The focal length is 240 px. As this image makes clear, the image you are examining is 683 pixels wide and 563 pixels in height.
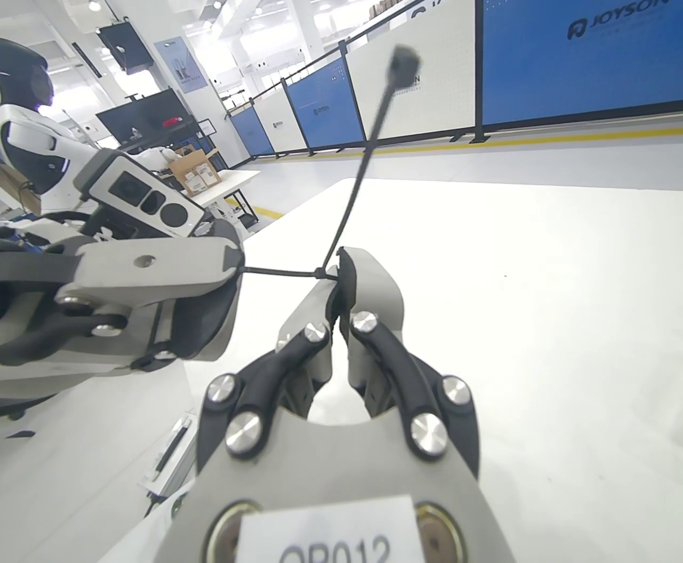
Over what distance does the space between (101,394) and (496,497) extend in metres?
2.255

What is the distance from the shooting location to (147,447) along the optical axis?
1.112 meters

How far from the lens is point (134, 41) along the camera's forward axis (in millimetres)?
3155

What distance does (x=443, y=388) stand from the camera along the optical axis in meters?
0.069

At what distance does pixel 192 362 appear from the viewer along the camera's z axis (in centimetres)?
34.7

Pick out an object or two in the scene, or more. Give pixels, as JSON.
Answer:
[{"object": "thin black plastic zip tie", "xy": [354, 192]}]

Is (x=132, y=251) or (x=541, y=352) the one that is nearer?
(x=132, y=251)

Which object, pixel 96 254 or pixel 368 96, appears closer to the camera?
pixel 96 254

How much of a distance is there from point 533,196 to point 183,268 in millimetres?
469

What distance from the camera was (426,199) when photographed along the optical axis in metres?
0.486

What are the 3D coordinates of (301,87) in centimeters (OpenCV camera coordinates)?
(-78.7, -242.3, 324.4)

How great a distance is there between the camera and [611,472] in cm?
15.3

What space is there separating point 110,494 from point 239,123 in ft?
16.845

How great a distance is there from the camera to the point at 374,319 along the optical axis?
0.086m

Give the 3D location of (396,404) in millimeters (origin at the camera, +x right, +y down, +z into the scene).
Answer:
(11, 40, 67)

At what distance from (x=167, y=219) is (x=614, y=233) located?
46.3 centimetres

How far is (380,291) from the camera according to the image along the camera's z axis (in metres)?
0.098

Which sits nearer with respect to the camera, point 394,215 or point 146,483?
point 394,215
